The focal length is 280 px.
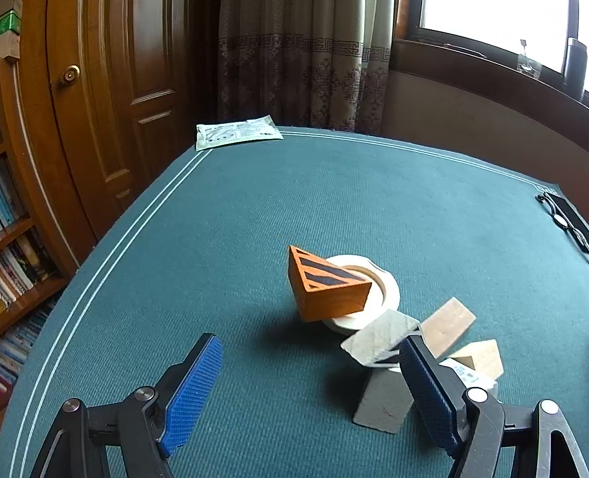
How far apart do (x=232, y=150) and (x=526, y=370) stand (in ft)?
1.499

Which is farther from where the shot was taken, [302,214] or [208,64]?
[208,64]

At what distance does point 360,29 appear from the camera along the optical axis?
2.018 feet

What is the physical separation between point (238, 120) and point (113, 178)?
52.2 cm

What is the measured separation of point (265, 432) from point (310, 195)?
9.79 inches

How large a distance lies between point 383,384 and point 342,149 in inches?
14.41

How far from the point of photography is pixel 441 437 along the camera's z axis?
5.6 cm

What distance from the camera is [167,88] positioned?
2.870 ft

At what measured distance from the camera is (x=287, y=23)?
0.699 m

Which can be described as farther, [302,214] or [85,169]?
[85,169]

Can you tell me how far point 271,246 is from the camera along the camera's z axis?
0.253 m

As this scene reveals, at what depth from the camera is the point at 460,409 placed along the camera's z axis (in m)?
0.057

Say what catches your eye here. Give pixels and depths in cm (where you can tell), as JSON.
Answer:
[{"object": "pale grey block", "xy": [379, 335], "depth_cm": 14.5}, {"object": "darker grey block", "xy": [383, 401], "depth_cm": 13.3}, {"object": "cream round ring", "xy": [377, 292]}, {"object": "orange wedge", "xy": [329, 288], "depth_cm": 15.0}, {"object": "green woven table cloth", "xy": [227, 236], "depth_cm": 26.2}]

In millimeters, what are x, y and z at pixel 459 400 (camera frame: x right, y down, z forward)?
(48, 46, 60)

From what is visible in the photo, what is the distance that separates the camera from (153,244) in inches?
9.98

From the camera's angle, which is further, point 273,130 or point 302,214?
point 273,130

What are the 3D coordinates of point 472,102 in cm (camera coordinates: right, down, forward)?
(48.6, -39.6, 59.8)

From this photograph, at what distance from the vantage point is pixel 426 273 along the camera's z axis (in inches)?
9.05
